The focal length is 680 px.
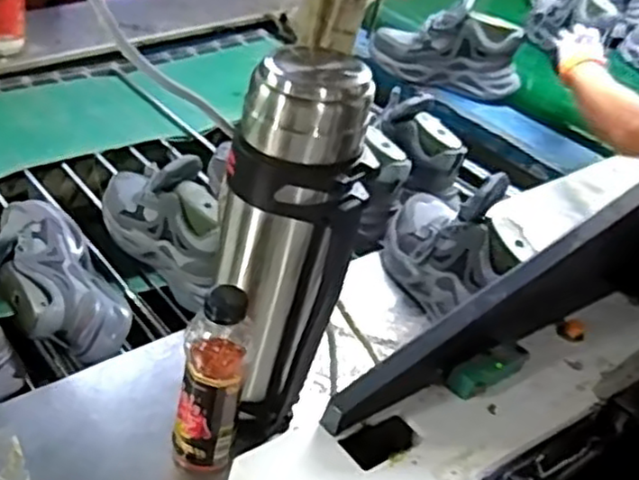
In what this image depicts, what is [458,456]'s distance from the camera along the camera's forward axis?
0.641m

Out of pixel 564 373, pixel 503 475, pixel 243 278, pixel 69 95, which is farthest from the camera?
pixel 69 95

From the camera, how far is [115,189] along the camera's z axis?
1029 millimetres

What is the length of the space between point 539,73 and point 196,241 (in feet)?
3.800

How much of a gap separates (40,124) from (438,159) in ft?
2.387

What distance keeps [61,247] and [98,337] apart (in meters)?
0.152

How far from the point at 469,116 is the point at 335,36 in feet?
3.082

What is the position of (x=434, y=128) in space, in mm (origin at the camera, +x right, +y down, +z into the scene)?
(170, -171, 1264)

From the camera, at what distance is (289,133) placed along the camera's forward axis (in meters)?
0.609

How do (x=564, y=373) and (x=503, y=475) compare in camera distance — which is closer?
(x=503, y=475)

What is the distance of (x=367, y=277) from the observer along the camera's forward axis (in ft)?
3.479

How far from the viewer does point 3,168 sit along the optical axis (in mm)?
1176

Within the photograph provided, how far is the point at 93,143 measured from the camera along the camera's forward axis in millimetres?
1336

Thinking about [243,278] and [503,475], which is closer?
[503,475]

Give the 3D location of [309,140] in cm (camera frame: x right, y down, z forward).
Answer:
(-1.5, -7.9, 61.0)

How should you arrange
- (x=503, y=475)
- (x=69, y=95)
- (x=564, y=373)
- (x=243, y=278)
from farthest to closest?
(x=69, y=95), (x=564, y=373), (x=243, y=278), (x=503, y=475)

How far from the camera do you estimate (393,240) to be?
3.624 ft

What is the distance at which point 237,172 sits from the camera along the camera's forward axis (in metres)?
0.629

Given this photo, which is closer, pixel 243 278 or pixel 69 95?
pixel 243 278

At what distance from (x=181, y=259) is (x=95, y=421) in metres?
0.285

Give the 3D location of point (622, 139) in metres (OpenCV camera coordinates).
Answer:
(0.480, -0.149, 1.370)

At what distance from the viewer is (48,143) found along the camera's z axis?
127.2cm

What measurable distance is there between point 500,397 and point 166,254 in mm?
492
